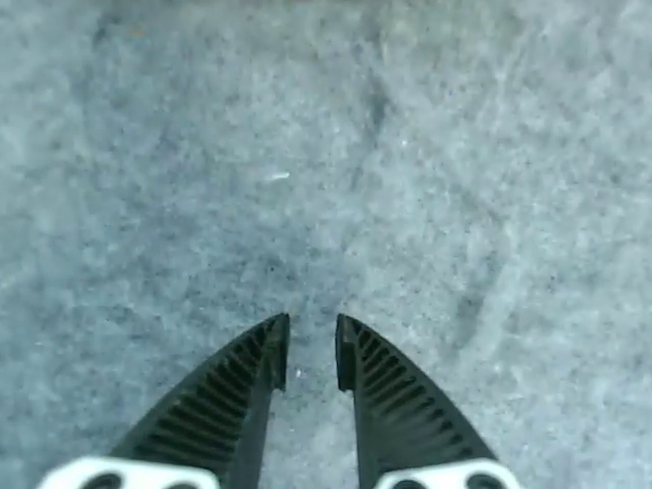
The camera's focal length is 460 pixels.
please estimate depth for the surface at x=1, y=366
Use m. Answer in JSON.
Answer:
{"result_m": 0.130}
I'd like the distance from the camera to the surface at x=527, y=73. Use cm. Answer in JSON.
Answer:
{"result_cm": 14.6}
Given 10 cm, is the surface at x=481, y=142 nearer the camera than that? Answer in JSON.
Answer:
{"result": false}
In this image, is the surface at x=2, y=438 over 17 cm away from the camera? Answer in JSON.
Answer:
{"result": false}
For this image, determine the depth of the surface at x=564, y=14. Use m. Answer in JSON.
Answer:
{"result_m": 0.149}
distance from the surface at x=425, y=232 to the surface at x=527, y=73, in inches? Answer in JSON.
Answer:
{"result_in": 2.4}
